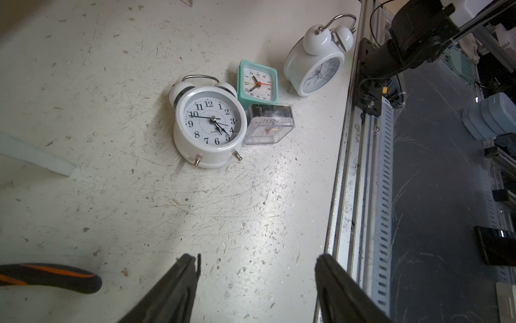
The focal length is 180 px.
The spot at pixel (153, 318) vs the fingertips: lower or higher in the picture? The spot at pixel (153, 318) is lower in the picture.
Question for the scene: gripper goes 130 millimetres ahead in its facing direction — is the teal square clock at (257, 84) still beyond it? Yes.
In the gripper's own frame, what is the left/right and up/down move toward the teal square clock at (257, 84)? 1 millimetre right, 63 millimetres up.
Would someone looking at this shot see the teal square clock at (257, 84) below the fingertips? No.
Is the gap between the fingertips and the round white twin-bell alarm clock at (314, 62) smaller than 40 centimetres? Yes.
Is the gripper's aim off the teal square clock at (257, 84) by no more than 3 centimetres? No.
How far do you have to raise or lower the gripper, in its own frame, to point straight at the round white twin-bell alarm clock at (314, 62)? 90 millimetres up.
